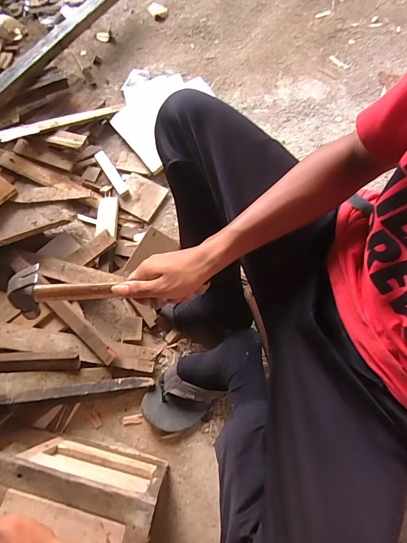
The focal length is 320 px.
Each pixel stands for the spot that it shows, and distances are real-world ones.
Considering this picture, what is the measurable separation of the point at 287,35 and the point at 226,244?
3.814 ft

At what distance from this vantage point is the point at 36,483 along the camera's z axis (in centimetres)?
49.9

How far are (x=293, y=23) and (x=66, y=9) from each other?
0.89m

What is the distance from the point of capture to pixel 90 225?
883mm

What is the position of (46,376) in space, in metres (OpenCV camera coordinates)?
(-0.341, 0.220, 0.702)

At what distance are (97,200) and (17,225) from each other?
0.23m

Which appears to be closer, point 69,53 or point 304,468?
point 304,468

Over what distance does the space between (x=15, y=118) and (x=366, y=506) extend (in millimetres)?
1183

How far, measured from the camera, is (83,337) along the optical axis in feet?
2.39

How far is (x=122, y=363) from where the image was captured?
74.1 cm

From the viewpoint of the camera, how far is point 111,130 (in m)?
0.99

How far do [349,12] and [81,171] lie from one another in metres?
1.19

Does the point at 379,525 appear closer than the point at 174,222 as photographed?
Yes

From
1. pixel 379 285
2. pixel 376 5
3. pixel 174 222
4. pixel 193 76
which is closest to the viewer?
pixel 379 285

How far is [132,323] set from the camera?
2.529ft

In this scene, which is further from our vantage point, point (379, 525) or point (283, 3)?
point (283, 3)

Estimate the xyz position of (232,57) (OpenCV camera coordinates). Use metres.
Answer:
(0.104, -0.793, 1.095)

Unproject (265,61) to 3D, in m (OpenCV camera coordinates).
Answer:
(0.220, -0.752, 1.068)

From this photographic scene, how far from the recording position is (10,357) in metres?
0.70

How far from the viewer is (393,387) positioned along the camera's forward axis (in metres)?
0.42

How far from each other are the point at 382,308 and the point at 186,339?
493mm

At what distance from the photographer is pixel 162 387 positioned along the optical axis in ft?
2.37

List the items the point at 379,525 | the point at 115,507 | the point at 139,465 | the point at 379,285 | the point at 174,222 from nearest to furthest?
1. the point at 379,285
2. the point at 379,525
3. the point at 115,507
4. the point at 139,465
5. the point at 174,222
